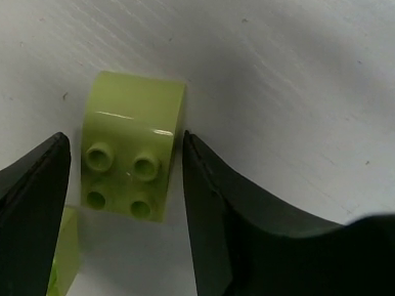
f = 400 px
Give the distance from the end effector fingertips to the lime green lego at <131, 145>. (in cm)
1.7
